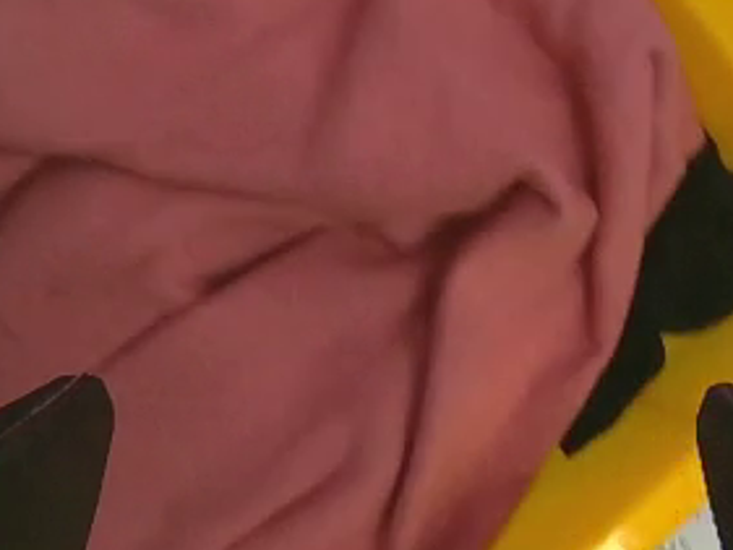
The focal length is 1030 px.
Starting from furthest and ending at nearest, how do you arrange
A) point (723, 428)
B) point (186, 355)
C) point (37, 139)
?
1. point (186, 355)
2. point (37, 139)
3. point (723, 428)

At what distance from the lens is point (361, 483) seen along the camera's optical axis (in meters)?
0.23

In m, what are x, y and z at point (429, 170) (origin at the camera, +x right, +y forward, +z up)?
(0.013, 0.204, 0.021)

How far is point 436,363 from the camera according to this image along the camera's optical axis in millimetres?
223

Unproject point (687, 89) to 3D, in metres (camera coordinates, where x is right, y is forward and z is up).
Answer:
(0.070, 0.220, 0.040)

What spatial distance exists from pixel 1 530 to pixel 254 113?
0.11 m

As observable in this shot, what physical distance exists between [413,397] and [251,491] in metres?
0.04

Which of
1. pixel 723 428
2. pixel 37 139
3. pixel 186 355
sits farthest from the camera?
pixel 186 355

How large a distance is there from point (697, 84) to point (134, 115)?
0.12 m

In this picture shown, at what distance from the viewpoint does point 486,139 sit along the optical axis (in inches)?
8.08

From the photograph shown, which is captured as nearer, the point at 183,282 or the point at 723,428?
the point at 723,428

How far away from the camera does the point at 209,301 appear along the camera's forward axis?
0.22 m

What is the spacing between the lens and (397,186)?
204mm

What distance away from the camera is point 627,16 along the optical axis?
0.674 ft

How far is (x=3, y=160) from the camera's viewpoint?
0.20 meters

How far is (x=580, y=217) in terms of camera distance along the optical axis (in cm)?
21.3

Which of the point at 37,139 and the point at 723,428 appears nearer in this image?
the point at 723,428

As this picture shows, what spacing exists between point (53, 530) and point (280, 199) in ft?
0.30

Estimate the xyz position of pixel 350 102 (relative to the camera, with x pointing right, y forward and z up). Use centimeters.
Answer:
(-0.3, 20.2, 3.4)

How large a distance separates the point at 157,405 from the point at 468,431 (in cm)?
6.8

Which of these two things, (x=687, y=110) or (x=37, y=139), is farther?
(x=687, y=110)

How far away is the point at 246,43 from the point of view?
204 millimetres
